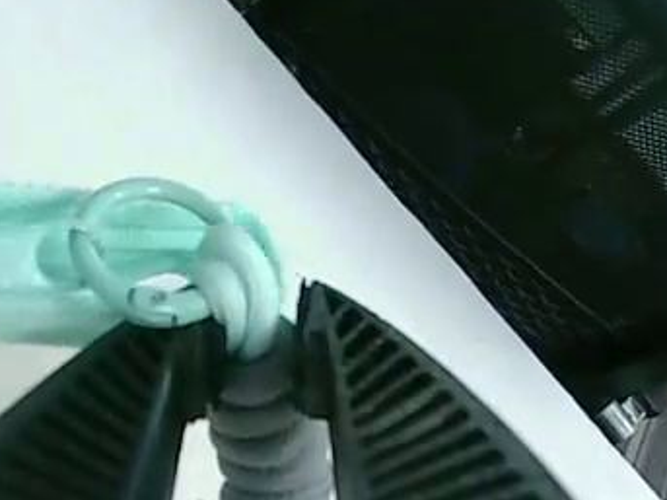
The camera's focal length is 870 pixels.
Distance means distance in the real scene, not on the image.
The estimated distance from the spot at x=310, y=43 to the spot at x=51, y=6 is 24.6 cm.
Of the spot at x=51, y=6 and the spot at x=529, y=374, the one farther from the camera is the spot at x=529, y=374.
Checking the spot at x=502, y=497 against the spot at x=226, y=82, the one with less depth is the spot at x=502, y=497.
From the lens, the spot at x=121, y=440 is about 9.8 cm away.
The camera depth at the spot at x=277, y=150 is 45.2 cm.
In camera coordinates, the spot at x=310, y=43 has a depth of 62.1 cm.
